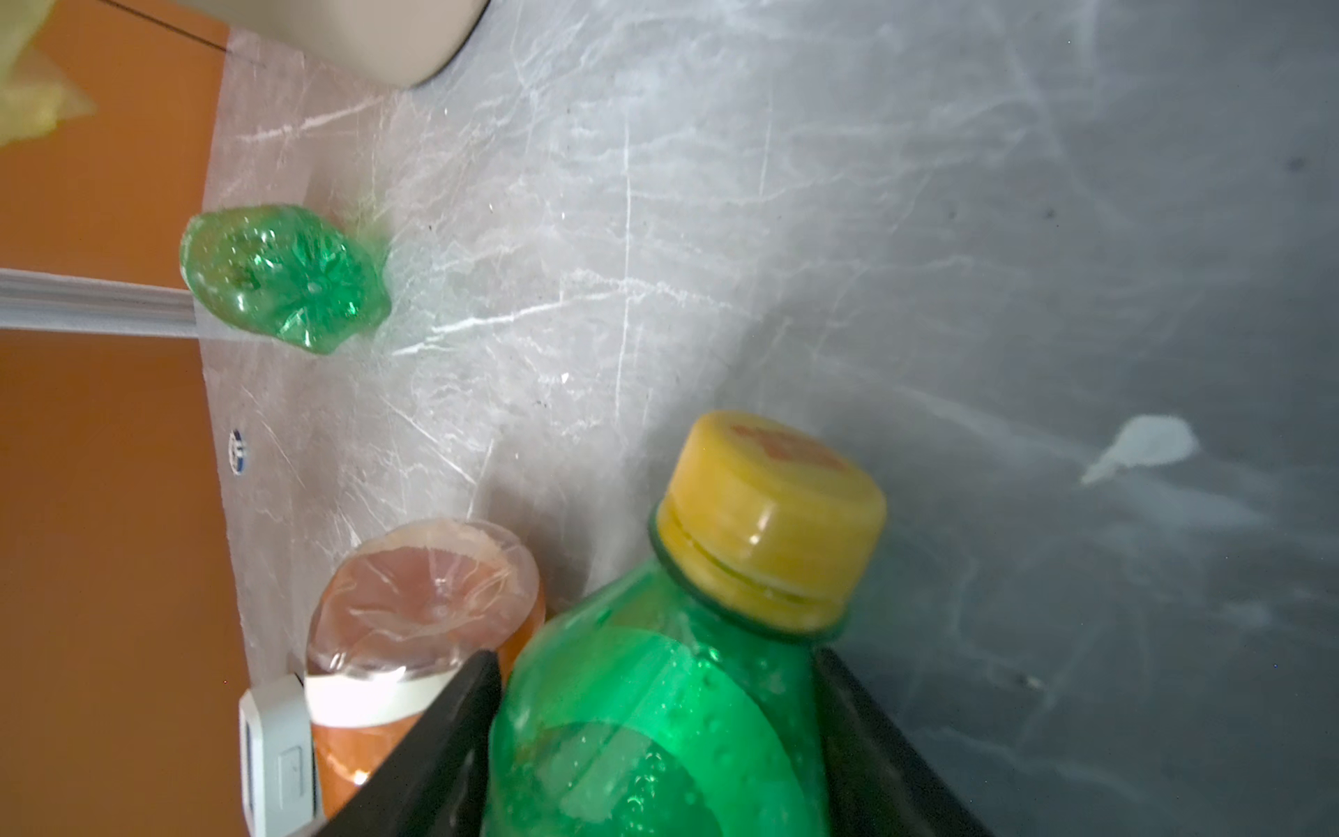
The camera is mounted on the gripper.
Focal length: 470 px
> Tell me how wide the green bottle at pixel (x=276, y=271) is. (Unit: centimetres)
5.1
